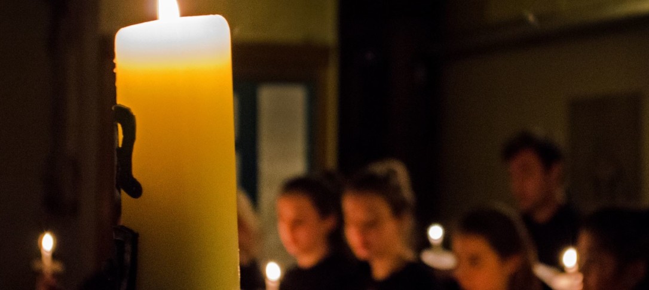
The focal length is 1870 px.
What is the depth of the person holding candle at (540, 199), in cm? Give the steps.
Endpoints: (521, 131), (560, 267)
True span ≈ 38.3 cm
Apparent span = √((560 − 521)² + (267 − 131)²) = 141 px
Depth = focal length × true span ÷ apparent span = 1870 × 38.3 ÷ 141 = 508.0 cm
